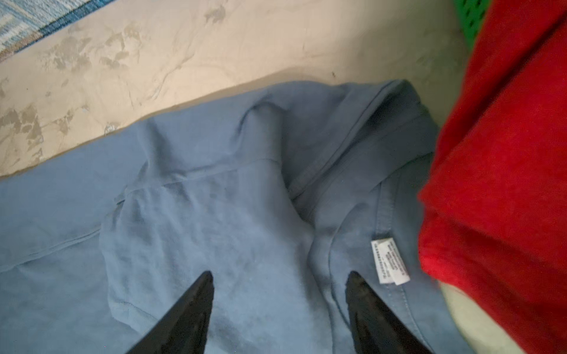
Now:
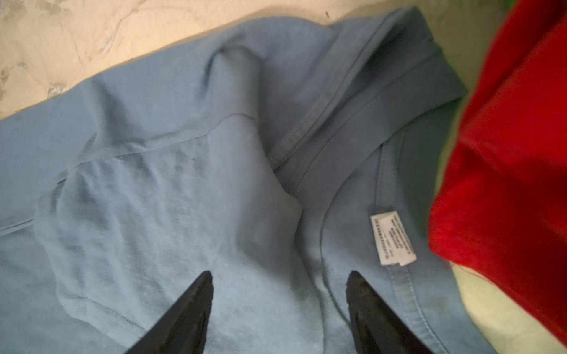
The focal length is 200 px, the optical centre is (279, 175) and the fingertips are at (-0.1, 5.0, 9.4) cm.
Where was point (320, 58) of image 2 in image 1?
[330, 112]
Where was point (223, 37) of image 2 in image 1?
[255, 98]
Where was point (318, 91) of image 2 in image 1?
[329, 139]
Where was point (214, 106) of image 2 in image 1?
[245, 149]
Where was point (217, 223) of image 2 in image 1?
[243, 243]
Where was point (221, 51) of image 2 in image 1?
[253, 108]
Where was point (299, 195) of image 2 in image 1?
[312, 222]
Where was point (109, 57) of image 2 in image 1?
[156, 103]
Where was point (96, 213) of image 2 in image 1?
[144, 230]
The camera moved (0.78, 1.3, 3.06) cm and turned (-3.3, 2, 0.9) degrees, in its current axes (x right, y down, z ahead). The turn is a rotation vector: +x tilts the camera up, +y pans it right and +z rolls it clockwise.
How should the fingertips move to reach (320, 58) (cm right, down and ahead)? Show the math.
Same point in image 1: (330, 112)
Lens distortion: small
Without the rotation = (330, 112) rotated by (3.3, -2, -0.9) degrees = (322, 99)
Shift in y = 99 - 58 = 41 px
Pixels from centre = 99 - 175 = -76 px
Depth = (focal length * move down - pixels from centre * move ahead) / shift = (200 * 1.3 - (-76) * 3.06) / 41 = (260 - (-232.56)) / 41 = 492.56 / 41 = 12.0 cm
Right of the camera: about 2.5 cm
Down from the camera: about -6.6 cm
From the fingertips = (right, down, depth) - fingertips = (2.5, -6.6, 12.0) - (-0.1, 5.0, 9.4) = (2.6, -11.6, 2.6) cm
Would closing now pinch that exact spot? no
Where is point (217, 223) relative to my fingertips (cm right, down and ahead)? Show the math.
Same point in image 1: (243, 243)
Lens distortion: small
Without the rotation = (243, 243) rotated by (3.3, -2, -0.9) degrees = (237, 231)
Shift in x = 237 - 217 = 20 px
Pixels from centre = 237 - 279 = -42 px
Depth = (focal length * move right - pixels from centre * move ahead) / shift = (200 * 0.78 - (-42) * 3.06) / 20 = (156 - (-128.52)) / 20 = 284.52 / 20 = 14.2 cm
Right of the camera: about -4.4 cm
Down from the camera: about 3.2 cm
From the fingertips = (right, down, depth) - fingertips = (-4.4, 3.2, 14.2) - (-0.1, 5.0, 9.4) = (-4.3, -1.8, 4.8) cm
Would closing now pinch that exact spot? no
